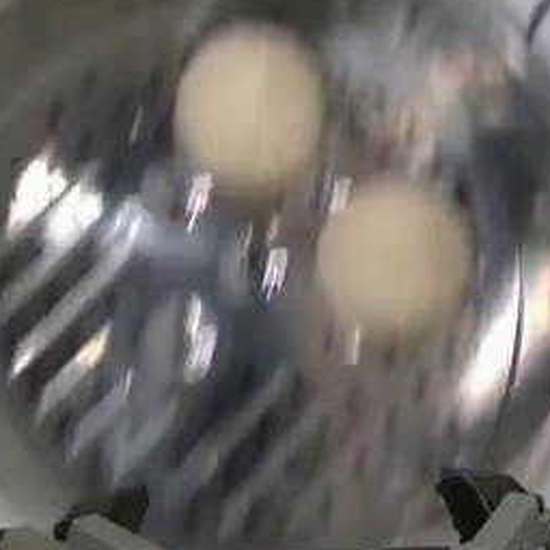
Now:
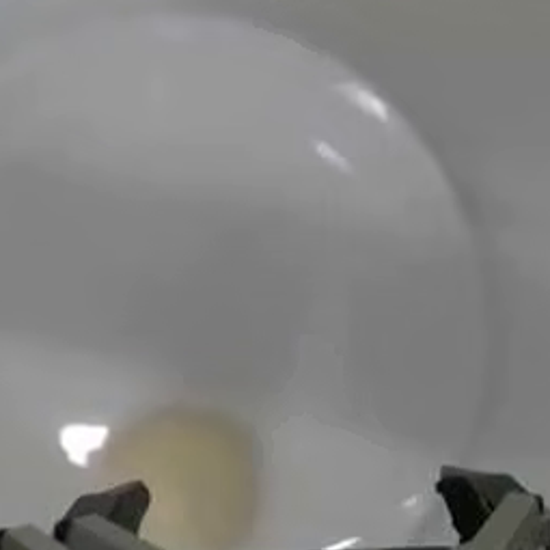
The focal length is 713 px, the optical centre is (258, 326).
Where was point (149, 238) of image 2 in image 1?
out of view
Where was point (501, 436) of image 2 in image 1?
out of view
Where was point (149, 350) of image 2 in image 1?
out of view
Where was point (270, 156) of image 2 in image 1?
out of view
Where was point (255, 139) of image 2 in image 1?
out of view
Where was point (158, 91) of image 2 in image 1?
out of view
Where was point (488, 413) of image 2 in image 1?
out of view
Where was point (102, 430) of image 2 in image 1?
out of view
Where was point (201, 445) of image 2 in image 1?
out of view
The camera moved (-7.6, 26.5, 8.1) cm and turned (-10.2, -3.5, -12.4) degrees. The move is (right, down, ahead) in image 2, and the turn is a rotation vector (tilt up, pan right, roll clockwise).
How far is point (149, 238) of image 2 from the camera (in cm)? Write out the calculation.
In image 1: out of view, so can't triangulate
Depth ≈ 37.8 cm
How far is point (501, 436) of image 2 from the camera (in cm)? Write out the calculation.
In image 1: out of view, so can't triangulate
Depth ≈ 40.3 cm
